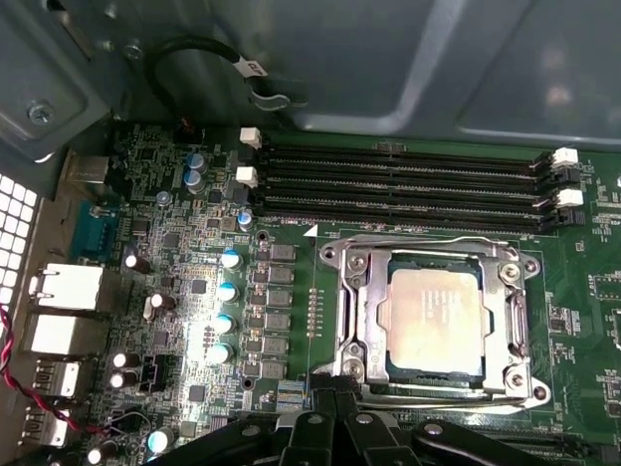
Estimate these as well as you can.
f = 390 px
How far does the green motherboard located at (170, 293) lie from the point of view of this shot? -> 180 mm
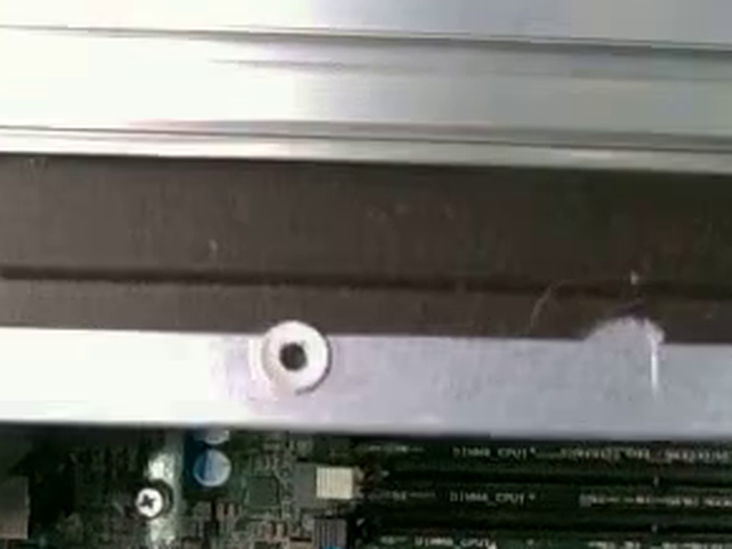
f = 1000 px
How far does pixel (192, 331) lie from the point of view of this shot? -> 70 mm
